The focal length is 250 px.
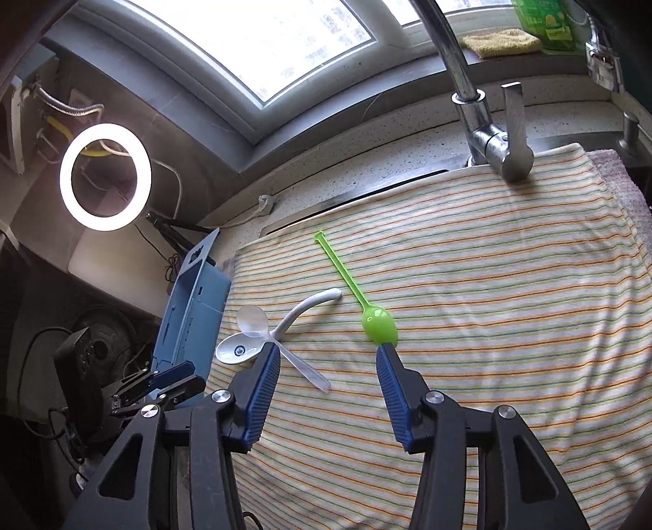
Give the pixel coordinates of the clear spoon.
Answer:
[285, 350]

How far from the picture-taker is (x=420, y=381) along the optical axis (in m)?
0.086

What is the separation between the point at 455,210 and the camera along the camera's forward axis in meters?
0.197

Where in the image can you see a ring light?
(105, 177)

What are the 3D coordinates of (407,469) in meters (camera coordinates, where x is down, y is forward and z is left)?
(0.128, 0.132, -0.055)

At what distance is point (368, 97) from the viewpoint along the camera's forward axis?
303 millimetres

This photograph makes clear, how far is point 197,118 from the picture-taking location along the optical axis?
0.394m

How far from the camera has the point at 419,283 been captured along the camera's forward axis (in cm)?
19.4

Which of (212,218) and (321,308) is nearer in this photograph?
(321,308)

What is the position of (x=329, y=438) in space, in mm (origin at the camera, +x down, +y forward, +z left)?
(129, 180, -1)

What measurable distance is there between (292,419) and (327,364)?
6.4 centimetres

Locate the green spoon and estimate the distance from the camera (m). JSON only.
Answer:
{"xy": [379, 323], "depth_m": 0.192}

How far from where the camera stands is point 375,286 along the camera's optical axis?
0.220m

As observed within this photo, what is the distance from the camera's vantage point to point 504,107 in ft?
0.771

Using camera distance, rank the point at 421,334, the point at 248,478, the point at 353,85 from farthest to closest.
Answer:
the point at 353,85, the point at 248,478, the point at 421,334

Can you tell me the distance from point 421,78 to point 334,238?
0.275 meters

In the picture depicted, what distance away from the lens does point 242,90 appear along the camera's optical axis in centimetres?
39.9

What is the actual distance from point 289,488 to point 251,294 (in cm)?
24.6

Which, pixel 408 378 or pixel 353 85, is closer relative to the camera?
pixel 408 378

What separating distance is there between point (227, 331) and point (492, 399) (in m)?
0.323
